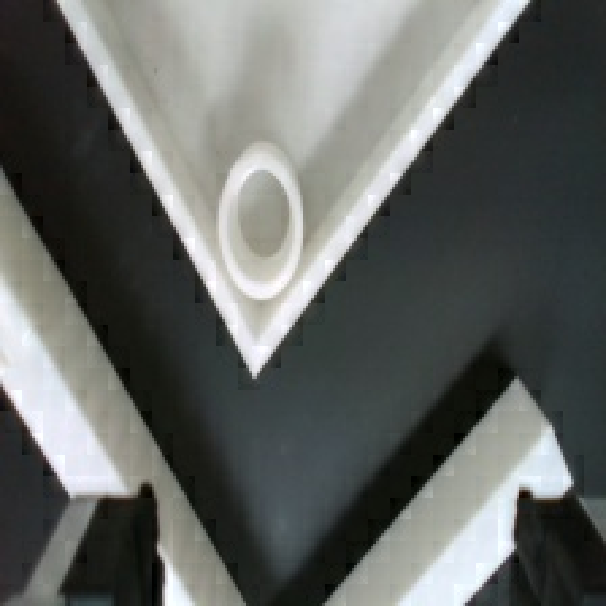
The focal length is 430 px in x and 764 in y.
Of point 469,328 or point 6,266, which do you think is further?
point 469,328

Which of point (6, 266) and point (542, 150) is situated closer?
point (6, 266)

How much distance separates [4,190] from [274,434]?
0.424 ft

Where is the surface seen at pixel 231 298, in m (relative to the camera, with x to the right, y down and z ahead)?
(-0.028, 0.000, 0.160)

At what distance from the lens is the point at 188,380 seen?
19.9 centimetres

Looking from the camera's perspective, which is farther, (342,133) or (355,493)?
(355,493)

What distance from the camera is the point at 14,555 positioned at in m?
0.213

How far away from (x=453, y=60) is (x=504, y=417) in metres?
0.099

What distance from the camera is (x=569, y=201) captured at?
193 mm

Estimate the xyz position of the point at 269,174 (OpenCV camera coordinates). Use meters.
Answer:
(-0.016, -0.030, 0.183)

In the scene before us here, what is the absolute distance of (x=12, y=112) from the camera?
0.176 meters

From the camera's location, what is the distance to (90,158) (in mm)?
181

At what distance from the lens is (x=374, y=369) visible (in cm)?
20.2

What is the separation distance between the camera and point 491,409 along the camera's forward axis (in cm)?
20.5

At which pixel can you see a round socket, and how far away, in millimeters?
(261, 217), 187 millimeters

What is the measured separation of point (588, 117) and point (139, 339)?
0.207 m

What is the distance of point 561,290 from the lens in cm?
20.0

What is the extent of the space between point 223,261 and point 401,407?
9.6 centimetres
